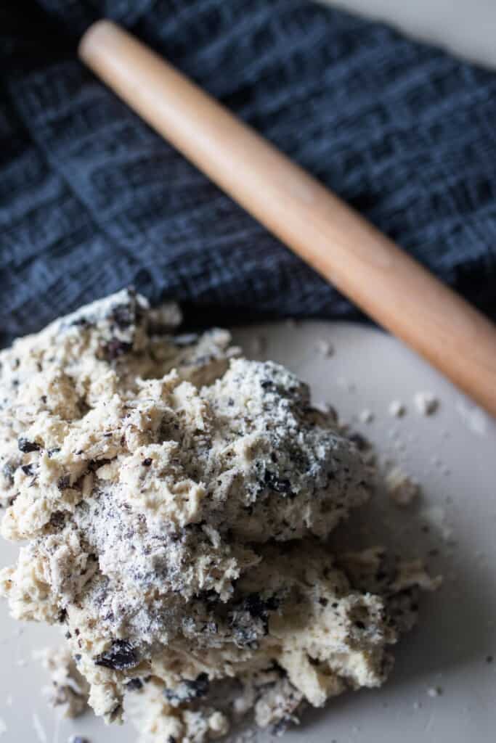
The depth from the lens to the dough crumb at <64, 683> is 490 mm.
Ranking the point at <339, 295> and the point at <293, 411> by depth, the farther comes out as the point at <339, 295>.
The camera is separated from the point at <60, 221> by 572 mm.
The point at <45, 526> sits 439 mm from the camera.
